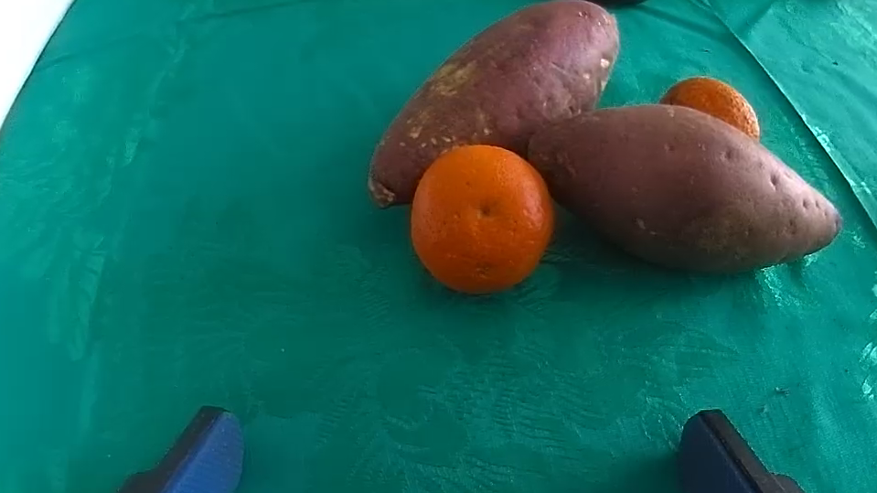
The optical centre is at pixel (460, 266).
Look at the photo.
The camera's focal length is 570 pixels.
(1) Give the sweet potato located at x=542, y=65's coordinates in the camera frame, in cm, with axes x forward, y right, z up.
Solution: (13.9, 2.2, 5.0)
